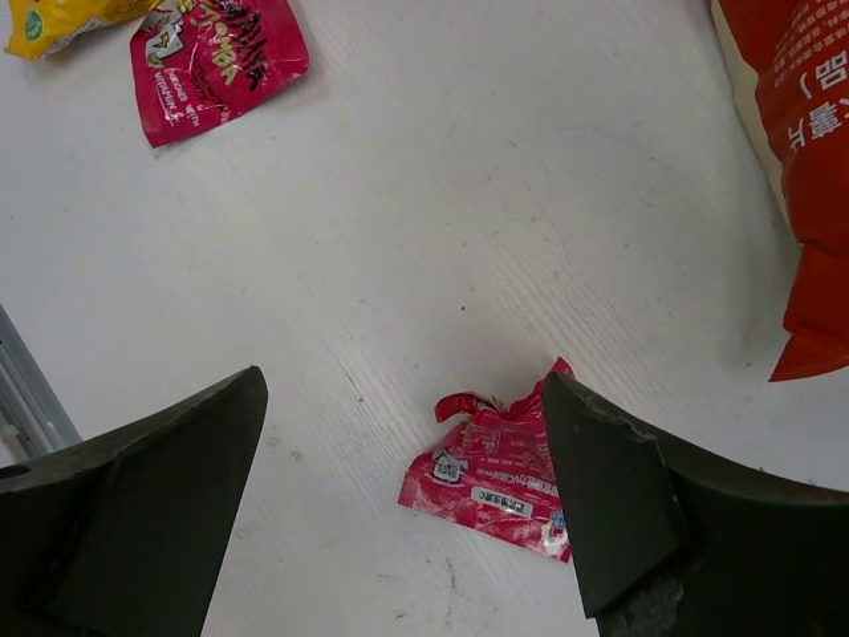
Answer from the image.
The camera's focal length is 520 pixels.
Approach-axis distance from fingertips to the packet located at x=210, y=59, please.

approximately 8.2 inches

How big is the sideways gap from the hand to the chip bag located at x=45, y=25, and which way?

left 8.0 inches

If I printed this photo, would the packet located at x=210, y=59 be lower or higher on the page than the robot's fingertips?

higher

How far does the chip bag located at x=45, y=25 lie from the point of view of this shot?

approximately 11.1 inches

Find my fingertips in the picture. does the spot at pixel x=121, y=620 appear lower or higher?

lower

